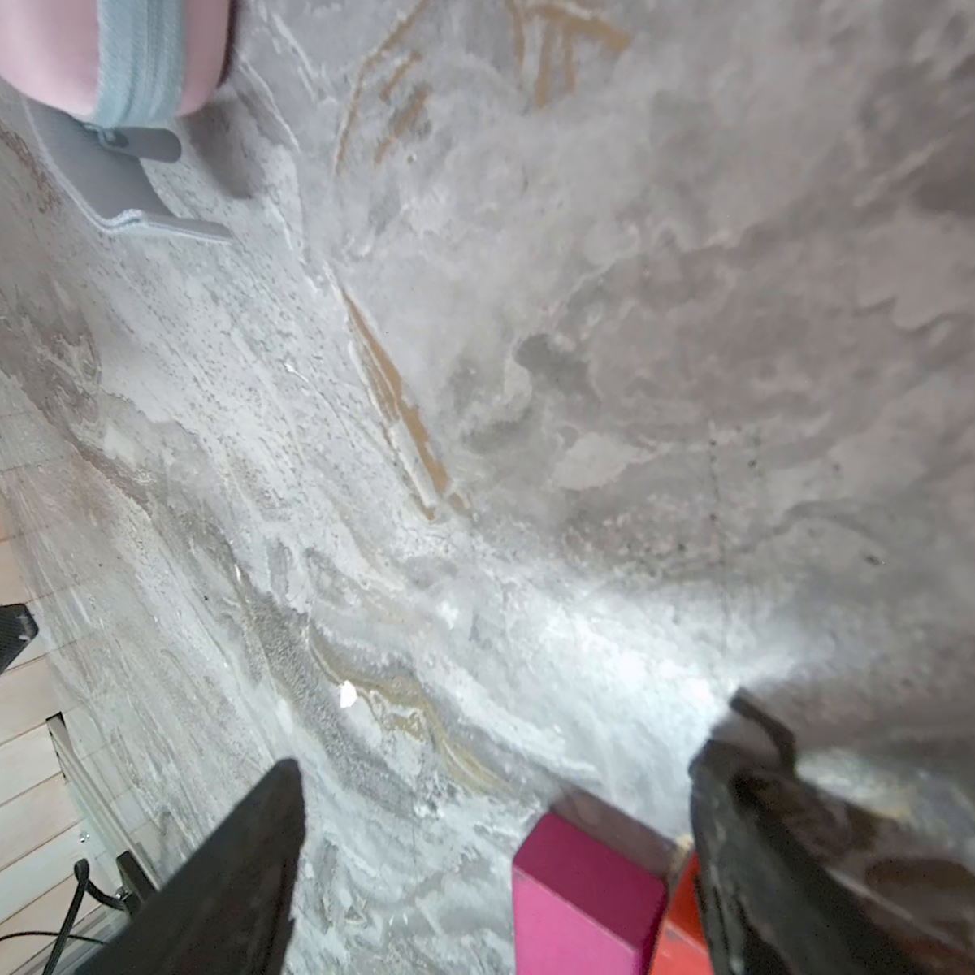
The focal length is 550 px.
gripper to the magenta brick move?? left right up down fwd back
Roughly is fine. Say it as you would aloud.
right two centimetres, down three centimetres and back zero centimetres
